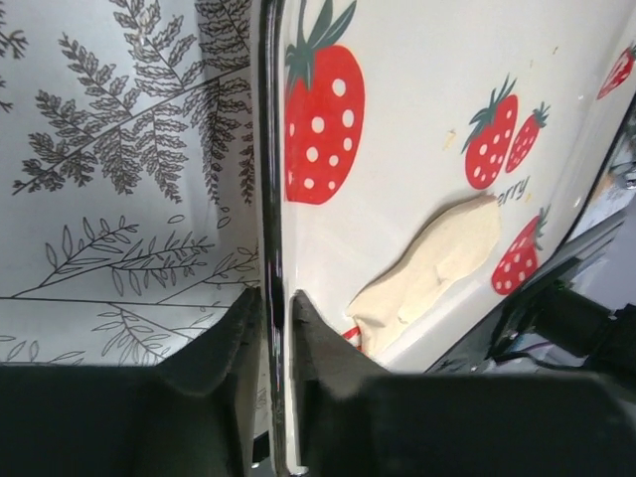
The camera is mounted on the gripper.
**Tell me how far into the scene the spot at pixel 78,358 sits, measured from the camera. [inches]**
4.5 inches.

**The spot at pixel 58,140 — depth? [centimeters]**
8.7 centimeters.

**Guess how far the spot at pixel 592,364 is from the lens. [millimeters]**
445 millimeters.

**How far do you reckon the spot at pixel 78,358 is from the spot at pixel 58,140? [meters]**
0.064 meters.

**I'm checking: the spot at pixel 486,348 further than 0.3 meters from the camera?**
Yes.

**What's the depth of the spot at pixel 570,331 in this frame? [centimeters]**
46.7 centimeters.

